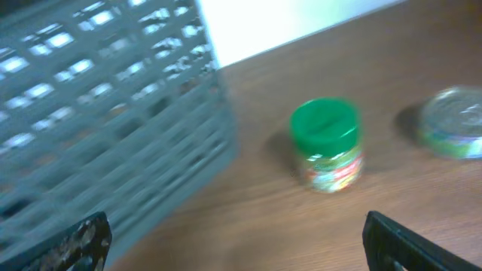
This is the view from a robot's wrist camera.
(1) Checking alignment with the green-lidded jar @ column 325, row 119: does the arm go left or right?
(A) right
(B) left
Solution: (A) right
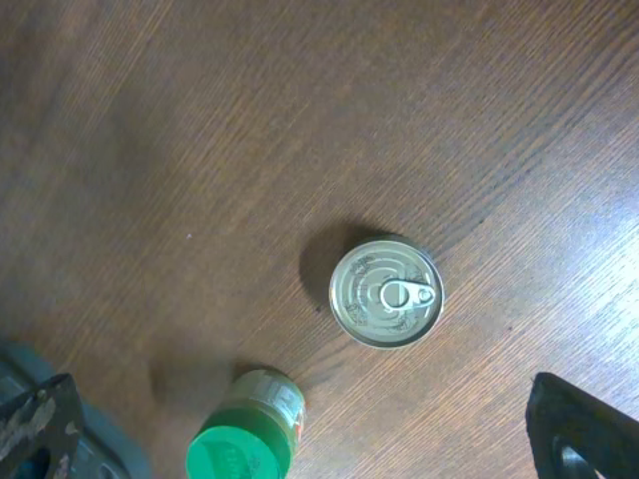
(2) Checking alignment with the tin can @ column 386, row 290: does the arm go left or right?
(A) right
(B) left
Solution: (A) right
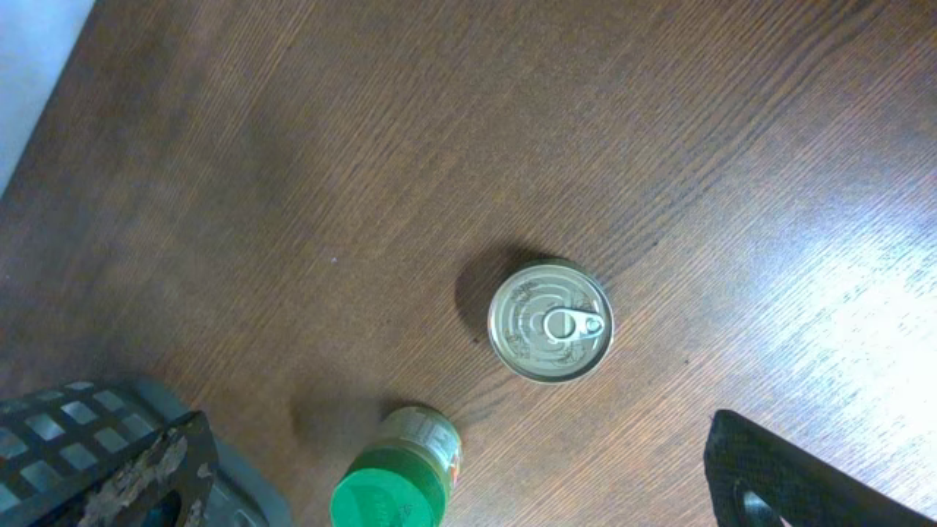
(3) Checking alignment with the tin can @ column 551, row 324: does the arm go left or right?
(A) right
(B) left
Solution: (A) right
